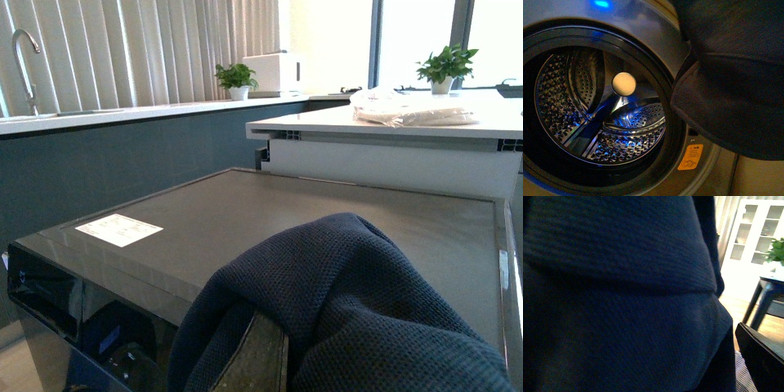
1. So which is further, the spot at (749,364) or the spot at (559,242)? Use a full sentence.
When the spot at (749,364) and the spot at (559,242) are compared by camera distance, the farther is the spot at (749,364).
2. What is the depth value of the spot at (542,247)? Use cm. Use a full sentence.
From the viewpoint of this photo, the spot at (542,247) is 5.2 cm away.
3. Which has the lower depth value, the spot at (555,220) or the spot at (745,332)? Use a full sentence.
Weighing the spot at (555,220) against the spot at (745,332) for camera distance, the nearer is the spot at (555,220).
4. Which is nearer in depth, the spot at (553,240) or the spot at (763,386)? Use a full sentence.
Between the spot at (553,240) and the spot at (763,386), the one closer to the camera is the spot at (553,240).
